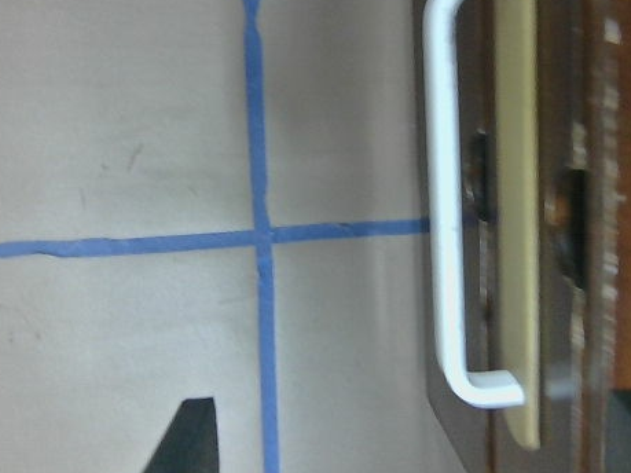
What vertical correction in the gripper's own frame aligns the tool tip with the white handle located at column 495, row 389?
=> Shift 3.7 centimetres down.
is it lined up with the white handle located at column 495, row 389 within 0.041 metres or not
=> Nope.
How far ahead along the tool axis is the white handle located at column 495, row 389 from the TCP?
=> 9.2 centimetres ahead.
